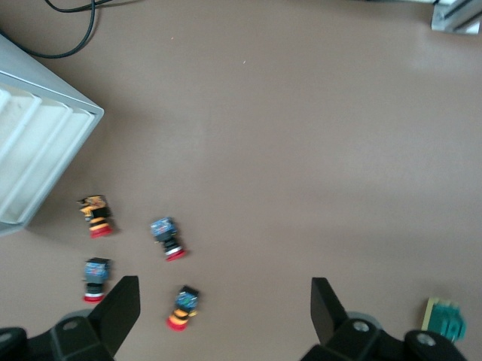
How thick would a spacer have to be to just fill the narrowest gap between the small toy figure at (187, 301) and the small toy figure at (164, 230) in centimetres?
approx. 5.5 cm

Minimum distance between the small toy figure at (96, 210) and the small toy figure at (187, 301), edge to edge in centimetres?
approx. 16.5 cm

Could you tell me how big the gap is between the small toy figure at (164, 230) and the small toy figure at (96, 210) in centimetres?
approx. 6.6 cm

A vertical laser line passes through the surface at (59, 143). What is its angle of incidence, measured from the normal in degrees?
approx. 87°

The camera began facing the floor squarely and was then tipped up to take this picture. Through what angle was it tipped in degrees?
approx. 4°

